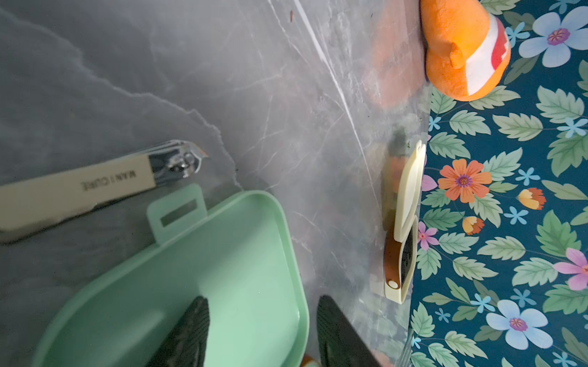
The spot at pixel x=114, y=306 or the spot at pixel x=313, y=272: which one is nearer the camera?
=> The spot at pixel x=114, y=306
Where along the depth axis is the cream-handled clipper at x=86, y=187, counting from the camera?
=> Around 6.3 cm
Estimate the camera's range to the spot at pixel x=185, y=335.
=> Around 7.0 cm
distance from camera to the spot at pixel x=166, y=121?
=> Around 8.0 cm
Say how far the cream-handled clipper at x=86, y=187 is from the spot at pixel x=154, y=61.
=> Around 4.4 cm
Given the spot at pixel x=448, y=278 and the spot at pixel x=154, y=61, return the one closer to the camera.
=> The spot at pixel x=154, y=61
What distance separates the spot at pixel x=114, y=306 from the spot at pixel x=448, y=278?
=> Around 68.3 cm
